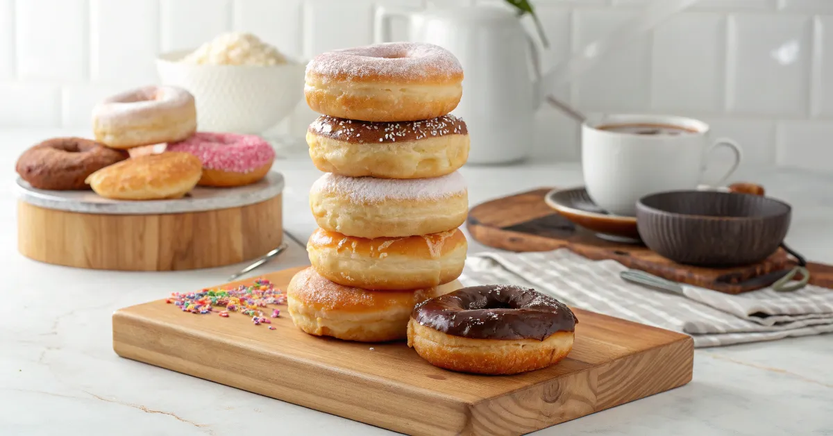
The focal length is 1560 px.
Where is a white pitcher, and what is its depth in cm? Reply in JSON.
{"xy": [484, 73], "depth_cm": 141.9}
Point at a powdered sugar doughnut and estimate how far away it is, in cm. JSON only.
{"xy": [384, 82], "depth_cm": 81.2}
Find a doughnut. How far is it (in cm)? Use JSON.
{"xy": [353, 307], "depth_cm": 83.4}
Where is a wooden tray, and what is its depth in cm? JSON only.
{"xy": [151, 227], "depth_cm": 105.5}
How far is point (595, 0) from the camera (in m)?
1.525
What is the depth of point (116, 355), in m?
0.882
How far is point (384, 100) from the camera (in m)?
0.815
